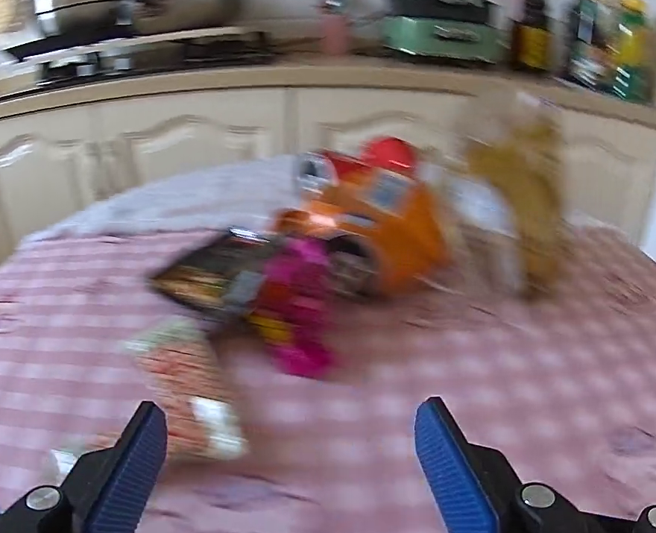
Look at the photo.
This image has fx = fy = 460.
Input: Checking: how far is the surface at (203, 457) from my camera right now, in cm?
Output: About 17.2 centimetres.
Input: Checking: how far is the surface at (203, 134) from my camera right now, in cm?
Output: About 85.0 centimetres.
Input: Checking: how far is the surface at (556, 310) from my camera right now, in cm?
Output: About 27.5 centimetres.
